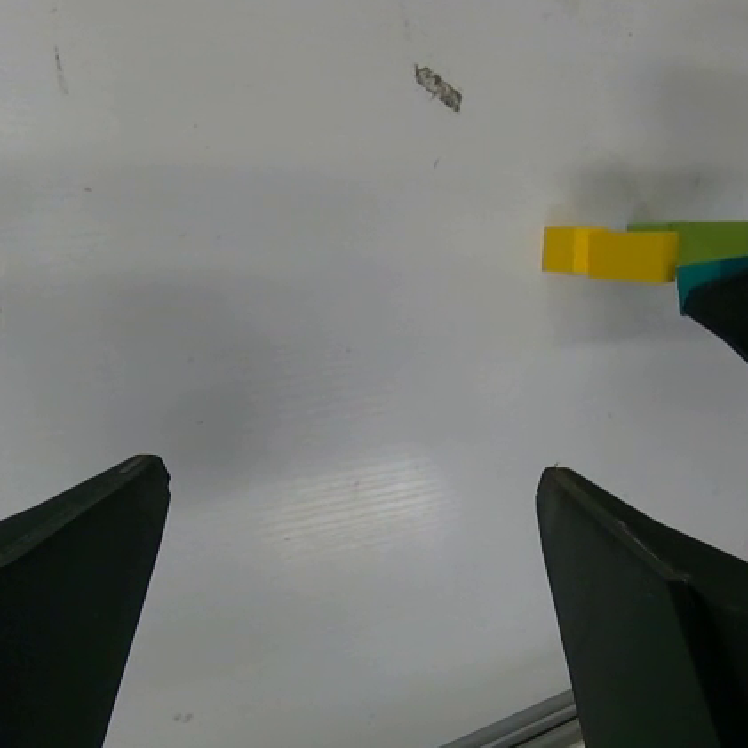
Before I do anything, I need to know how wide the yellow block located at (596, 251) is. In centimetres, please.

2.4 cm.

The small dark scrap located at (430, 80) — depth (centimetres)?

34.3 cm.

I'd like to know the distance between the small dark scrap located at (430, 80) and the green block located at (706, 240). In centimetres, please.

17.9 cm.

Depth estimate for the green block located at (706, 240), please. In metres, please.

0.391 m.

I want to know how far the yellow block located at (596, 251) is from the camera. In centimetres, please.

37.6 cm.

